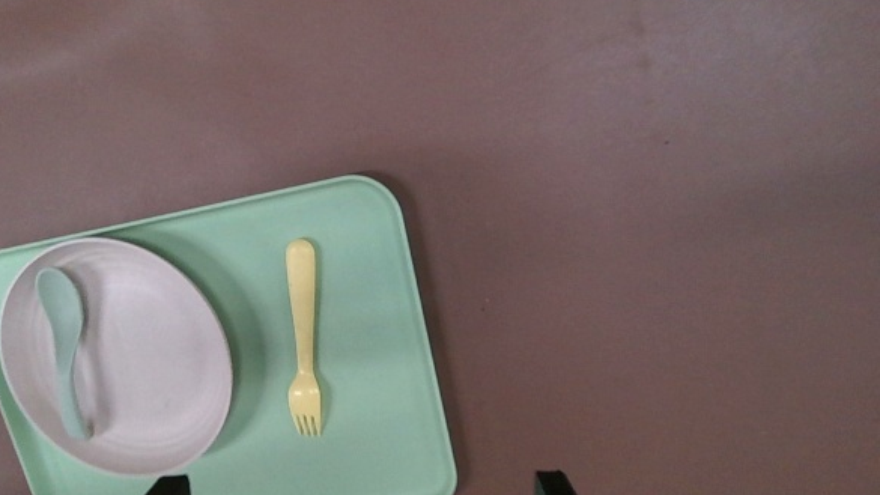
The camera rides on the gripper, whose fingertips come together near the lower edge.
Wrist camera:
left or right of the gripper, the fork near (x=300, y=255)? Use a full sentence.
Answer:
The fork near (x=300, y=255) is positioned to the gripper's left.
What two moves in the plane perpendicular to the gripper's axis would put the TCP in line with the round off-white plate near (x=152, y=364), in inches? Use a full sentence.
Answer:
The in-plane displacement from the gripper axis to the round off-white plate near (x=152, y=364) amounts to 7.3 in left and 2.0 in down.
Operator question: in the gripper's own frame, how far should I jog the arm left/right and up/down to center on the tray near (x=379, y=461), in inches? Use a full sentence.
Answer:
In the gripper's own frame, pointing the fingers straight at the tray near (x=379, y=461) calls for a shift of 0.2 in left and 4.8 in down.
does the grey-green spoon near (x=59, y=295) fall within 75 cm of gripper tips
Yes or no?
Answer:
Yes.
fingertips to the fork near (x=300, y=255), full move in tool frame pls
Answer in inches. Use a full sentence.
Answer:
Measured from the fingertips in gripper coordinates, the fork near (x=300, y=255) lies 2.4 in left, 1.6 in up and 10.4 in forward.
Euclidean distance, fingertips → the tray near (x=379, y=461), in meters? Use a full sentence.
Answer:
From the end effector fingertips to the tray near (x=379, y=461) it is 0.302 m.
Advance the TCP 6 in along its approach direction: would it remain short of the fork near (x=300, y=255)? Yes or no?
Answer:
Yes.
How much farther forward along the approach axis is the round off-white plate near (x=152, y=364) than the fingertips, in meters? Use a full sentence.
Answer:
Measured along the approach axis, the fingertips are short of the round off-white plate near (x=152, y=364) by 0.297 m.
